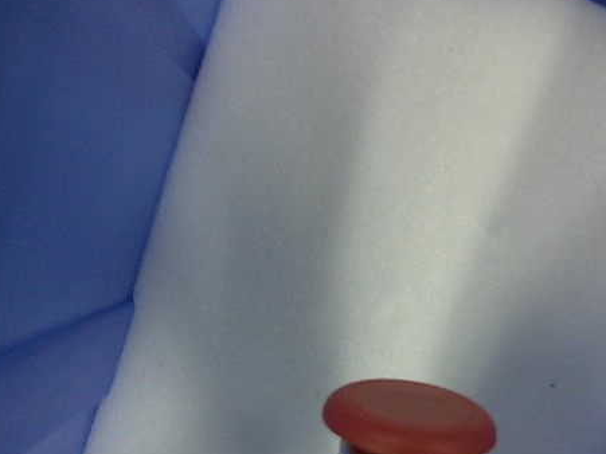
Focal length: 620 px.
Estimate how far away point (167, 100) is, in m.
0.179
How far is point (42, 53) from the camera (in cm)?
11.3
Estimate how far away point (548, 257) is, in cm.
20.5
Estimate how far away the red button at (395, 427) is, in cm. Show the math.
True size: about 4.0 cm
Edge pixels: (329, 427), (495, 427)
Size in pixels = 495 - 329 = 166 px
Distance = focal length * true size / size in pixels = 620 * 4.0 / 166 = 14.9 cm
